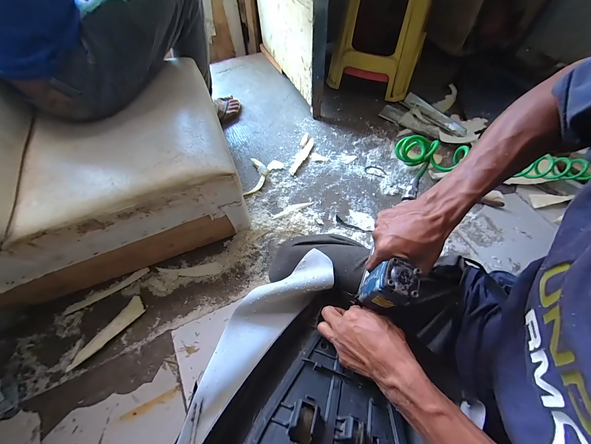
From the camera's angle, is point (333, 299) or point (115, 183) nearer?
point (333, 299)

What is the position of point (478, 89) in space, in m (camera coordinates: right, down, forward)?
(0.897, -0.648, 1.218)

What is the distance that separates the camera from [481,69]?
4.024 ft

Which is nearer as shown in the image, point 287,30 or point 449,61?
point 287,30

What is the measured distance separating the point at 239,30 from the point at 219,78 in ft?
1.32

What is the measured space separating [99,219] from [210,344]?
1.287 feet

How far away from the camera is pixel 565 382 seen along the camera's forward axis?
0.728ft

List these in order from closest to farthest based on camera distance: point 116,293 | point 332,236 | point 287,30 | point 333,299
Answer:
point 333,299, point 332,236, point 116,293, point 287,30

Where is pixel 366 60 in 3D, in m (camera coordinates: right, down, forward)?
(0.287, -0.657, 1.011)

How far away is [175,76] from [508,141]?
808mm

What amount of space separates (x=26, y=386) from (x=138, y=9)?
0.97 metres

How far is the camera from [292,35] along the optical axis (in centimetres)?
91.9

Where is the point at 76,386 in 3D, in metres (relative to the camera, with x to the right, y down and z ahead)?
(-0.526, 0.396, 0.600)

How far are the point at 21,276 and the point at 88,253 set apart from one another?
0.479 feet

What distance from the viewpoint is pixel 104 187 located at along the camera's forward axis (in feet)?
1.79

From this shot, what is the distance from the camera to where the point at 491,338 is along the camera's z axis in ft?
1.24

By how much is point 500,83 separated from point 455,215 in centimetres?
136.8

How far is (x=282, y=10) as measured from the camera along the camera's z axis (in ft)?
2.99

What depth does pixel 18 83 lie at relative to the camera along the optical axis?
0.51m

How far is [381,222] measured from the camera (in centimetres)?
36.1

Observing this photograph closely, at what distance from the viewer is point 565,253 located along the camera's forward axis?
0.823ft

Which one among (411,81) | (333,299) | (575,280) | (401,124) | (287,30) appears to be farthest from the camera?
(411,81)

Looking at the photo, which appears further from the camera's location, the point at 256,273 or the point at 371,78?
the point at 371,78
